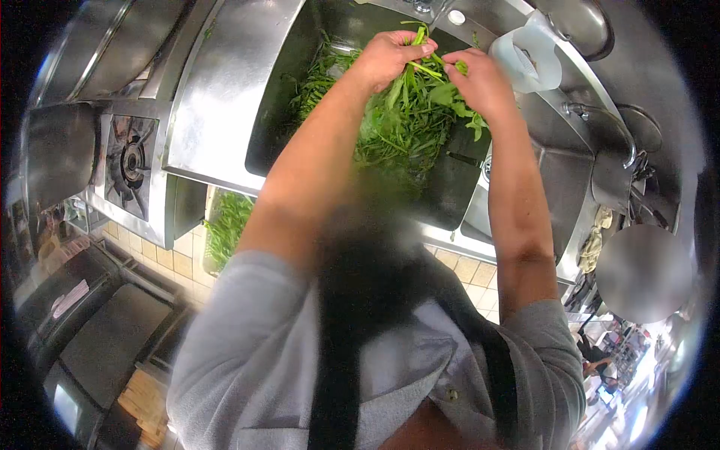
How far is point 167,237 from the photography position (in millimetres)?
497

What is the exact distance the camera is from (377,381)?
5.71 inches

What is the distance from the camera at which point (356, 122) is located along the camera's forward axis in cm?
27.1

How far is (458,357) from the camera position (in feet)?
0.55

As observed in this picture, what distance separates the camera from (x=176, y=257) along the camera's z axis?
129.9 centimetres

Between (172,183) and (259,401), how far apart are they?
0.61 m

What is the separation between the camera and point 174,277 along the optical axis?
1.38 metres

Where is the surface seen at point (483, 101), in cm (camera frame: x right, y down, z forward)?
(16.5, -16.8, 24.5)

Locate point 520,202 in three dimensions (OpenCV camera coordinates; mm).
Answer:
(212, -31, 251)

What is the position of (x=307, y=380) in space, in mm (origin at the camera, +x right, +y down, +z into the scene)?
(-36, 106, 130)

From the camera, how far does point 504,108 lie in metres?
0.23

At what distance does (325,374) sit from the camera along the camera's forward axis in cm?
14.5

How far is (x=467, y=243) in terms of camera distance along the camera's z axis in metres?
0.52
